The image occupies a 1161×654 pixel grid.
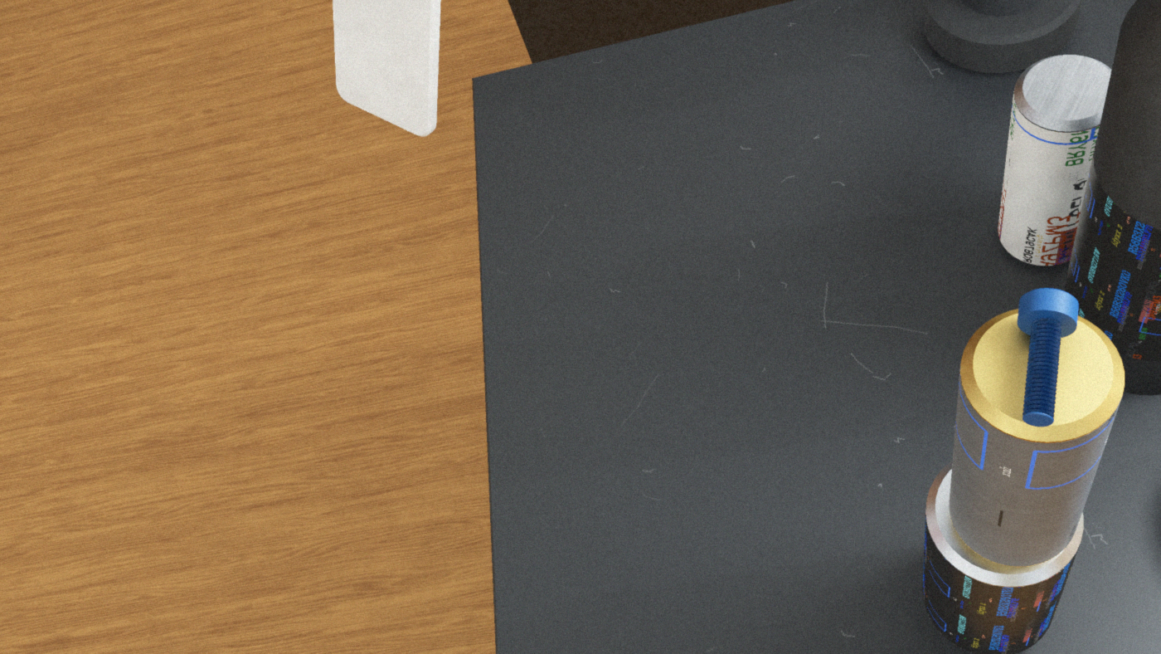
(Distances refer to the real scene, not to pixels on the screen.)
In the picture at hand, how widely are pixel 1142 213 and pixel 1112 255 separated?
4.3 centimetres

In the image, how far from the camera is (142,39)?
7.332ft

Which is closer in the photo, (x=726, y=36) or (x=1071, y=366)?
(x=1071, y=366)

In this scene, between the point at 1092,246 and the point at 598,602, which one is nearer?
the point at 1092,246

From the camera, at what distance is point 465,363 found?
5.442 ft

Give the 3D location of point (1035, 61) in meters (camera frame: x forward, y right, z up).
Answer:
(0.765, 0.306, 0.179)

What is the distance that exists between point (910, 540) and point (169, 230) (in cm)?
161.1

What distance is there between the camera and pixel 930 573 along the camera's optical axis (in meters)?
0.549

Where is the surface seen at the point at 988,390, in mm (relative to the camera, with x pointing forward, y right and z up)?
(391, 140, -22)

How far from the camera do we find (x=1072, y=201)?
63.6 centimetres

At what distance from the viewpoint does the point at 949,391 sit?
0.668 meters

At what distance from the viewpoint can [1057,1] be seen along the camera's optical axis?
29.65 inches

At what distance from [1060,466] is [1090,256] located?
22.0 cm

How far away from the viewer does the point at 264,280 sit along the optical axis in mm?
1835

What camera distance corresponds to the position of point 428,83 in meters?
0.623

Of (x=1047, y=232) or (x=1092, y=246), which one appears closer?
(x=1092, y=246)

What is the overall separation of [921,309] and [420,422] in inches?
40.71
